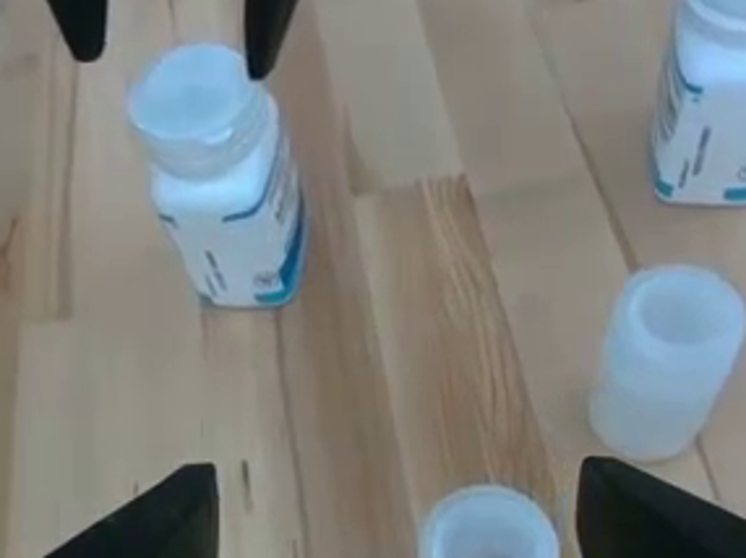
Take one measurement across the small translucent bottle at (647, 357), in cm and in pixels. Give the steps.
Actual span ≈ 3.0 cm
Edge pixels: (603, 345), (723, 380)
Span in pixels = √((723 - 603)² + (380 - 345)²) = 125 px
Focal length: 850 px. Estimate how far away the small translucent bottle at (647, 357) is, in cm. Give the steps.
Distance = focal length × actual span / span in pixels = 850 × 3.0 / 125 = 20.4 cm
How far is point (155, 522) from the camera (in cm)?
8.6
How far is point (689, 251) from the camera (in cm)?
28.5
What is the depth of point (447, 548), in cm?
19.0
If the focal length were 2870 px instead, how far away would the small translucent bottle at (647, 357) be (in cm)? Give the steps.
Distance = focal length × actual span / span in pixels = 2870 × 3.0 / 125 = 68.9 cm
